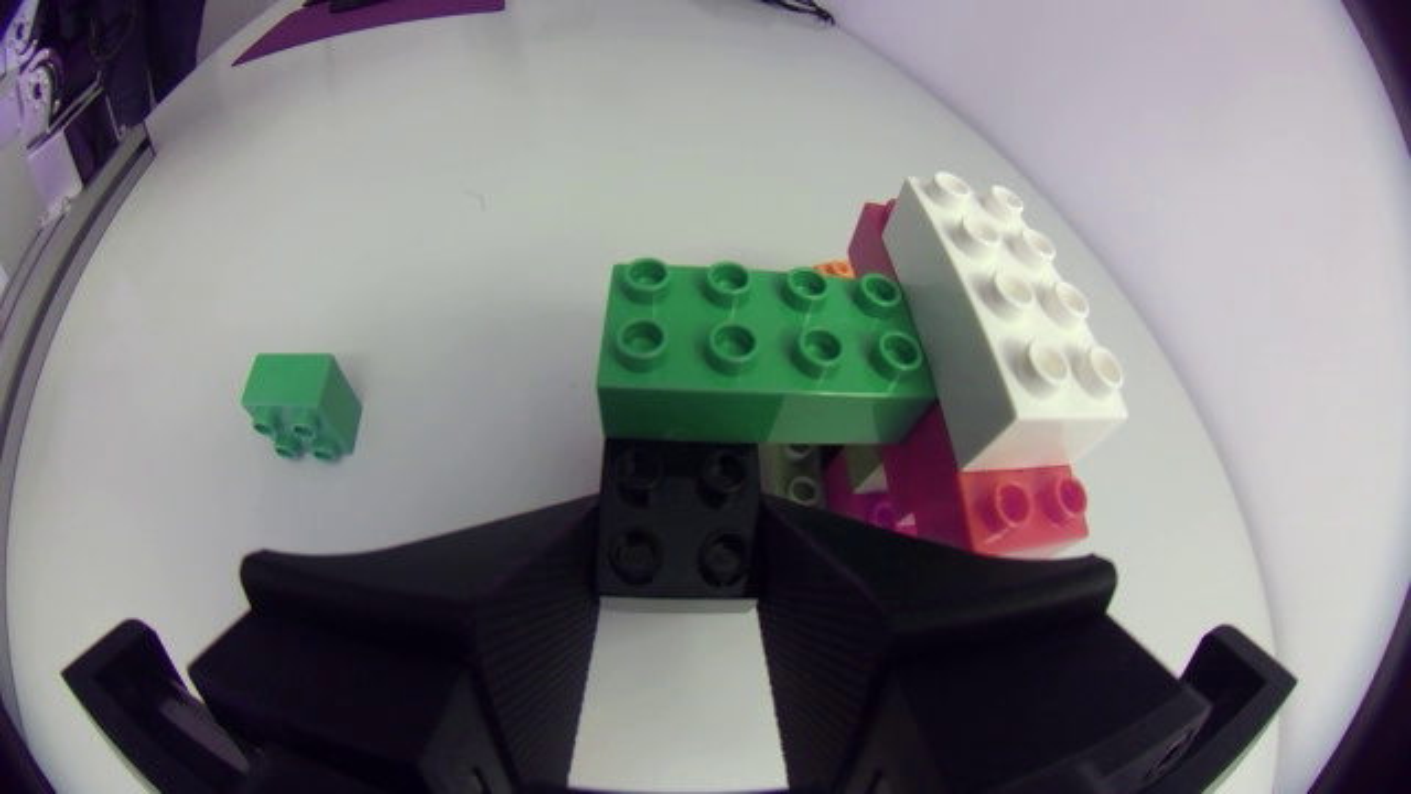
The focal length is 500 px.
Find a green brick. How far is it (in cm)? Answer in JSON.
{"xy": [757, 356], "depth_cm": 9.0}
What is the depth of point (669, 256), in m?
0.22
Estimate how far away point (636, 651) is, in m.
0.13
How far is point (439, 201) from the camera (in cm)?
21.6
